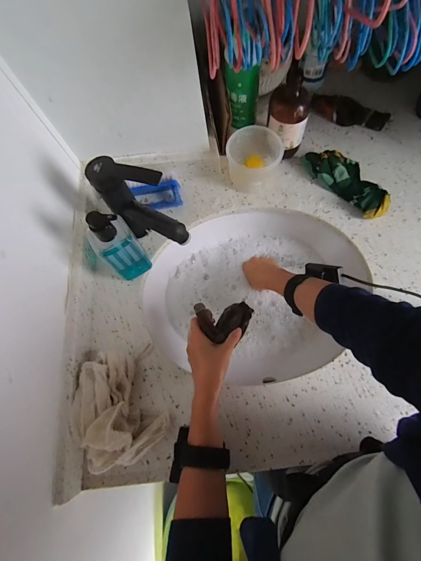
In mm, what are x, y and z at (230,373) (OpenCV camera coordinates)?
(38, 173, 541)

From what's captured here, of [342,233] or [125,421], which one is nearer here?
[125,421]

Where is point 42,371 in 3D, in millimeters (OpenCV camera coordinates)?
(-238, 130, 427)

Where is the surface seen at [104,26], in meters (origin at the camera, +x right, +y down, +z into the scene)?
(-0.147, -0.356, 0.415)

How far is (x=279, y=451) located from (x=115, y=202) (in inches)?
17.93

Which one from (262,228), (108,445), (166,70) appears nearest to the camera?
(108,445)

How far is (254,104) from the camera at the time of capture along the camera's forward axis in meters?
0.552

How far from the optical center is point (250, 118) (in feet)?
1.860

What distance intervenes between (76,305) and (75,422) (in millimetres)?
177

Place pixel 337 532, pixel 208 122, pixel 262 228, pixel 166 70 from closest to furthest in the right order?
pixel 337 532, pixel 166 70, pixel 208 122, pixel 262 228

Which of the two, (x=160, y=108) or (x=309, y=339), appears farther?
(x=309, y=339)

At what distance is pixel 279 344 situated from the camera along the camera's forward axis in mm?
575

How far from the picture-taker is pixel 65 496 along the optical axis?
408 mm

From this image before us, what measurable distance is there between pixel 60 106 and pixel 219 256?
0.380m

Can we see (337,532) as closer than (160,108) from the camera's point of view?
Yes

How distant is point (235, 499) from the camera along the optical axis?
881mm

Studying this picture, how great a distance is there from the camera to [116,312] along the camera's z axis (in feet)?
1.729

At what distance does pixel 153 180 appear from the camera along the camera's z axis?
1.318ft

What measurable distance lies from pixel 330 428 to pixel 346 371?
9.1 cm

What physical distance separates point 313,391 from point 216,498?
208 mm

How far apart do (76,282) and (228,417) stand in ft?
1.090

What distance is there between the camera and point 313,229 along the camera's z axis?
0.611 meters

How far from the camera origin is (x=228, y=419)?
452 millimetres
